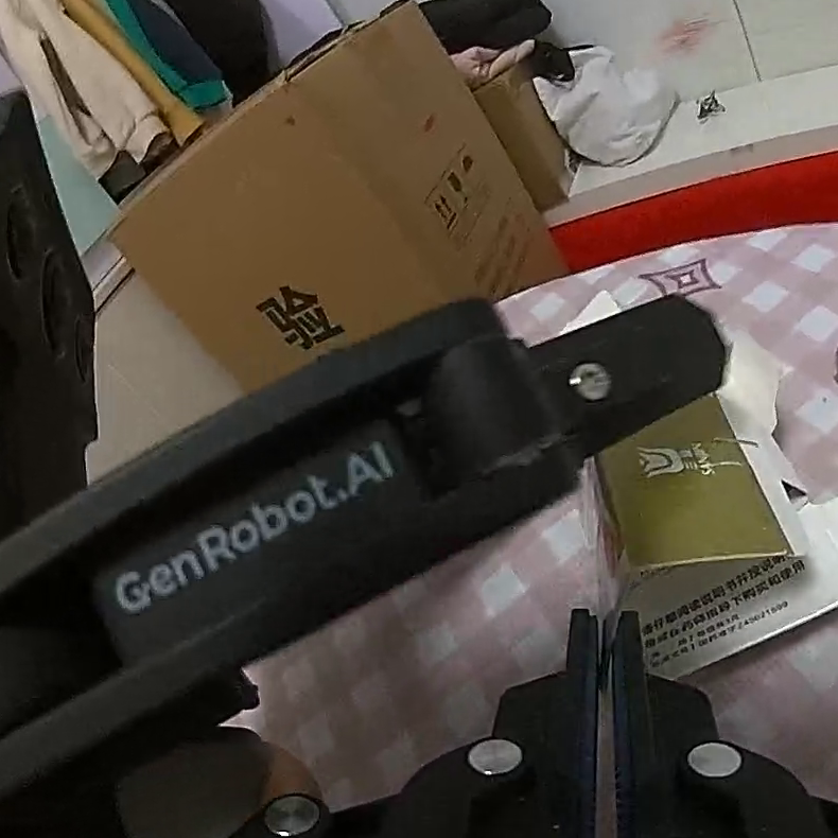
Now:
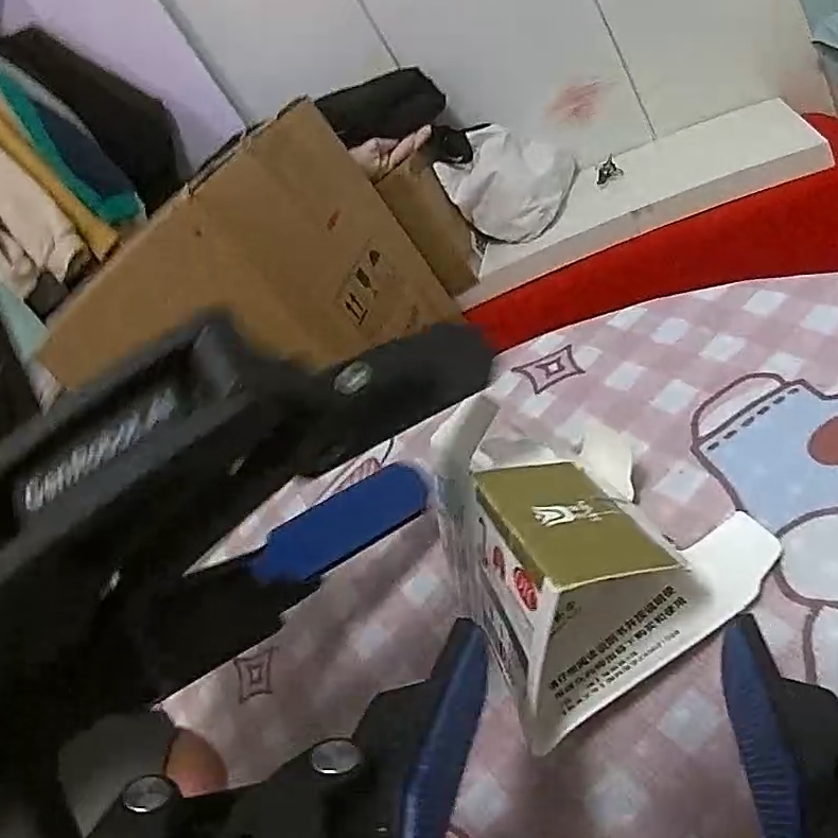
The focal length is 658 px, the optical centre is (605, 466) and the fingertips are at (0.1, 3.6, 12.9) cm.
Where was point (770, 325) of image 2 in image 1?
out of view
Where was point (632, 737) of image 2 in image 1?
[761, 667]
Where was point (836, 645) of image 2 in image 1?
out of view
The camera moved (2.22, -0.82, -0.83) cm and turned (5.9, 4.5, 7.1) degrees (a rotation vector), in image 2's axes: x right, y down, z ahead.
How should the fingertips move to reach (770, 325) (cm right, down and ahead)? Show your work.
In image 1: out of view, so can't triangulate
Estimated depth ~ 20.3 cm
Right of the camera ~ 5.3 cm
Down from the camera ~ -4.5 cm
From the fingertips = (right, down, depth) - fingertips = (5.3, -4.5, 20.3) - (0.1, 3.6, 12.9) = (5.2, -8.1, 7.4) cm
Between the fingers? no
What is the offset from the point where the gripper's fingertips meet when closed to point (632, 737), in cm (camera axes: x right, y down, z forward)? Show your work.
In image 1: (761, 667)
Lens distortion: small
Corrected for the turn = (761, 667) rotated by (-5.9, -4.5, -7.1) degrees = (740, 721)
Parallax in x = 740 - 632 = 108 px
Pixels from centre = 740 - 605 = 135 px
Depth = (focal length * move right - pixels from centre * move ahead) / parallax = (658 * 2.22 - 135 * (-0.83)) / 108 = (1460.76 - (-112.05)) / 108 = 1572.81 / 108 = 14.6 cm
Right of the camera ~ 0.6 cm
Down from the camera ~ 6.4 cm
From the fingertips = (right, down, depth) - fingertips = (0.6, 6.4, 14.6) - (0.1, 3.6, 12.9) = (0.5, 2.8, 1.7) cm
Between the fingers? no
